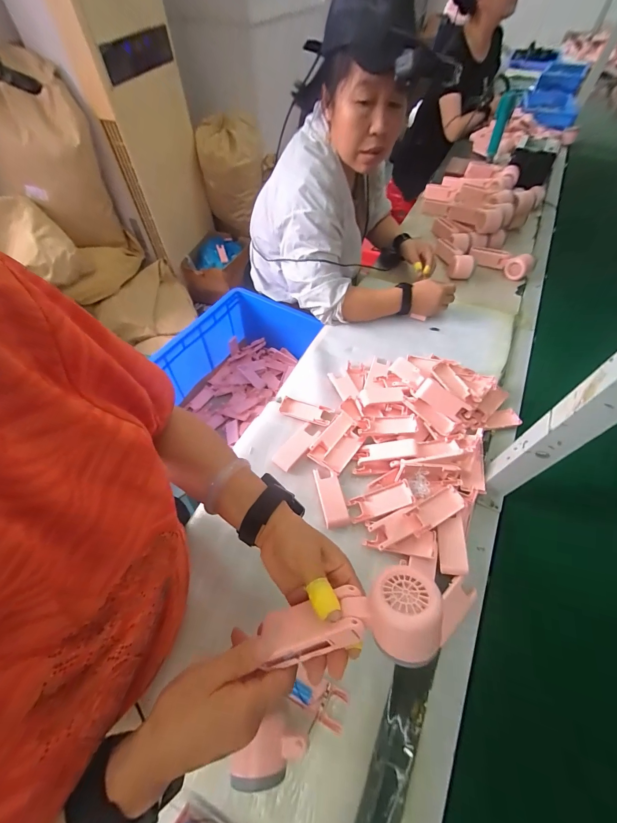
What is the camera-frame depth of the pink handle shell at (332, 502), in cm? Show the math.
Edge pixels: (321, 470), (336, 528)
Real size across the line of sight ≈ 10.1 cm
Apparent size = √((336 − 321)² + (528 − 470)²) = 60 px
Focal length ≈ 320 px
Distance = focal length × real size ÷ apparent size = 320 × 10.1 ÷ 60 = 53.9 cm
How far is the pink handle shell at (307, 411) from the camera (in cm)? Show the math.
Edge pixels: (280, 404), (332, 419)
Real size across the line of sight ≈ 10.6 cm
Apparent size = √((332 − 280)² + (419 − 404)²) = 54 px
Distance = focal length × real size ÷ apparent size = 320 × 10.6 ÷ 54 = 62.8 cm
